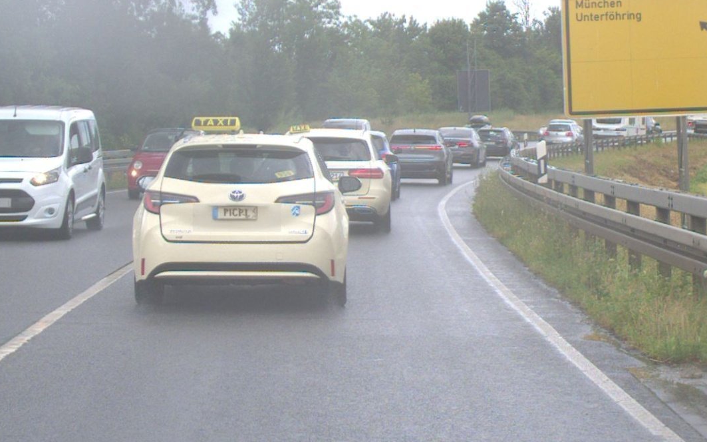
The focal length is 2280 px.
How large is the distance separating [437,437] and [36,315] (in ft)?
22.9

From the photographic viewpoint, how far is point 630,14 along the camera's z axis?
3851cm

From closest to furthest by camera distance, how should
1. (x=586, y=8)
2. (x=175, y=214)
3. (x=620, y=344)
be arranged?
(x=620, y=344)
(x=175, y=214)
(x=586, y=8)

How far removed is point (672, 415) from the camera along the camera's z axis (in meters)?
12.1

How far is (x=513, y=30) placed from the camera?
3867cm

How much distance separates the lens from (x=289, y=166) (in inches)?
724

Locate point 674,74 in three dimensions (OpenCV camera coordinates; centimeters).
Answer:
(541, -246, 3854)

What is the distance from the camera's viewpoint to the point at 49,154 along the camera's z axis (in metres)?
30.6

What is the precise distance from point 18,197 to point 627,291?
12849 millimetres

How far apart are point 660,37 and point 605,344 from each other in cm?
2316

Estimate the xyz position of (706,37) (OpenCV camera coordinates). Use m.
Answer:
(5.92, -3.07, 38.45)

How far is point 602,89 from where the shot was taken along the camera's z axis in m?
38.6

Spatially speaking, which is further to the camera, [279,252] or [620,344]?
[279,252]

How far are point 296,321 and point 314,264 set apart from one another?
51 centimetres

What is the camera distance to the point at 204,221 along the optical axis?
17791 mm

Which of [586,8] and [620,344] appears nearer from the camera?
[620,344]

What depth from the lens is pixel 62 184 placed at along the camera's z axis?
29.9 m

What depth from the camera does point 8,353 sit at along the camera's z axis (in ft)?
48.9

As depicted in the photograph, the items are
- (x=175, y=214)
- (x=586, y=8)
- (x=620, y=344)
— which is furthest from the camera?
(x=586, y=8)

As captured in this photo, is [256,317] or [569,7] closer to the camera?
[256,317]

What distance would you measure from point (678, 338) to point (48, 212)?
51.2 feet

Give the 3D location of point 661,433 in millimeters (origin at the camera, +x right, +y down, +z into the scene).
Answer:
(1540, 1054, 11476)

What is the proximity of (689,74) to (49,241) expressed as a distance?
1436cm
